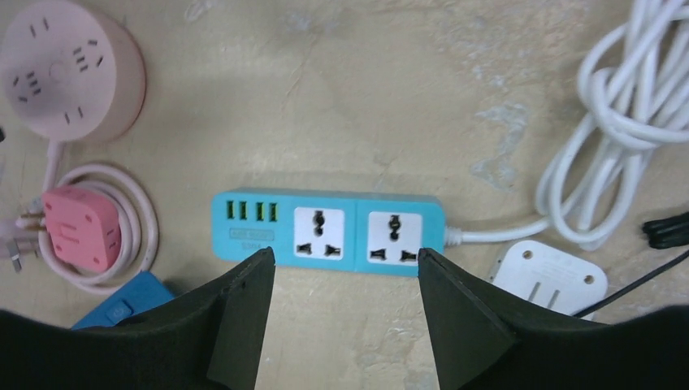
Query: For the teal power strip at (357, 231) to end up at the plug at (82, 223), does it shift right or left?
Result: Left.
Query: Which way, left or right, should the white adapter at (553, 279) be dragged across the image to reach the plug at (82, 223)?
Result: Left.
